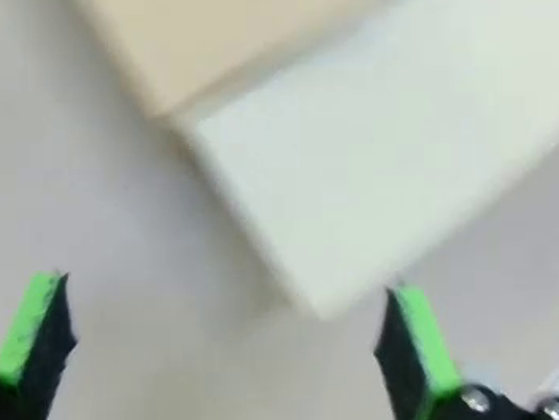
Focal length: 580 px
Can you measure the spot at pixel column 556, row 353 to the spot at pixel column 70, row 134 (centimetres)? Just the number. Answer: 42.0
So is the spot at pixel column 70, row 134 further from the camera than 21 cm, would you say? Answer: Yep
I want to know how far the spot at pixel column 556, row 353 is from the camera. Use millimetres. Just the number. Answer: 438
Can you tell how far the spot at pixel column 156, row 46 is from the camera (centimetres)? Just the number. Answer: 28.0
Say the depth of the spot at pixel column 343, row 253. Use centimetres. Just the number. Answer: 28.8
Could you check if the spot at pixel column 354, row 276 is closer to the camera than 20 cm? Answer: Nope
